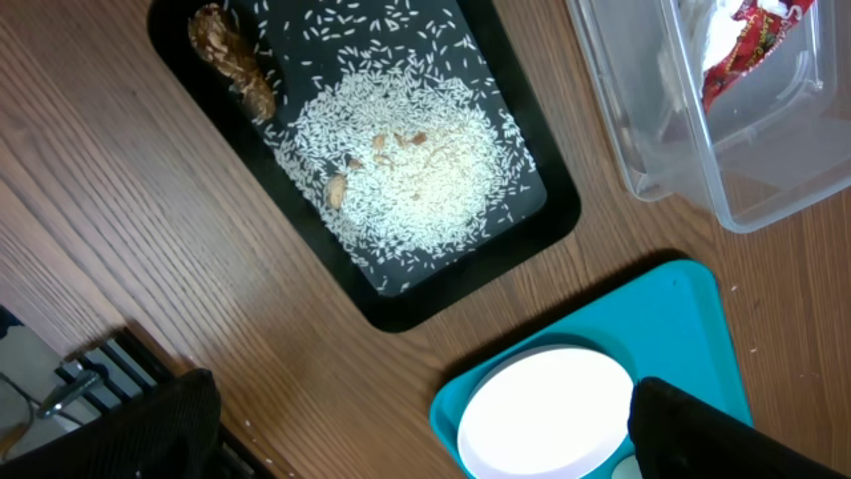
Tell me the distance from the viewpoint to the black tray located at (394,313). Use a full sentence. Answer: From the viewpoint of this photo, the black tray located at (394,313) is 371 millimeters away.
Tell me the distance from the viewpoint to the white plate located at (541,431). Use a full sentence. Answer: From the viewpoint of this photo, the white plate located at (541,431) is 457 millimeters away.
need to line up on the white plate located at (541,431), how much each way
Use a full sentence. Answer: You point straight at the white plate located at (541,431) after moving 121 millimeters right and 311 millimeters down.
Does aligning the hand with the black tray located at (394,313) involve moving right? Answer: nope
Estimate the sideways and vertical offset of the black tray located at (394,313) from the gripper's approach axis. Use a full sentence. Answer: To line the gripper up with the black tray located at (394,313) in its own frame, it should move 28 millimeters left and 147 millimeters down.
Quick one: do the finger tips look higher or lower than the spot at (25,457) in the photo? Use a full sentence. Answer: In the photo, the finger tips appear higher than the spot at (25,457).
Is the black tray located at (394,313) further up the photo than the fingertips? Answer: Yep.
